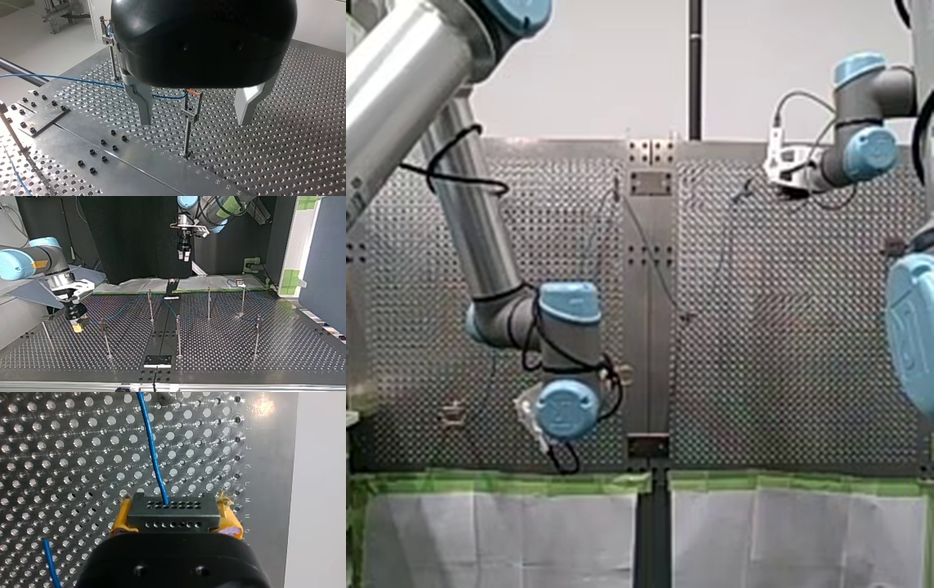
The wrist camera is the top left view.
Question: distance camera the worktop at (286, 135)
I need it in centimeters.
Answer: approx. 54.7 cm

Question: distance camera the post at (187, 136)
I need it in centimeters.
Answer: approx. 46.0 cm

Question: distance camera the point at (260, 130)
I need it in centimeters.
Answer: approx. 55.2 cm

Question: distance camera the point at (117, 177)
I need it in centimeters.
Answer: approx. 45.2 cm

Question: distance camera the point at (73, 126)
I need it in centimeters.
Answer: approx. 53.9 cm

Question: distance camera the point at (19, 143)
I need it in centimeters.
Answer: approx. 47.6 cm

